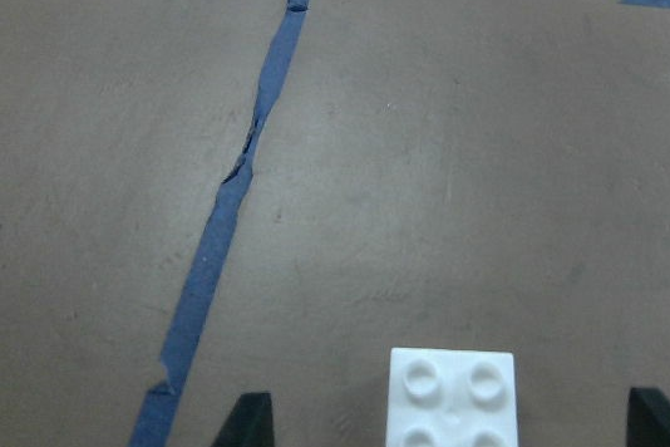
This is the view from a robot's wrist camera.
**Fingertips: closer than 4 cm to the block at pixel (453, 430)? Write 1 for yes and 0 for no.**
1

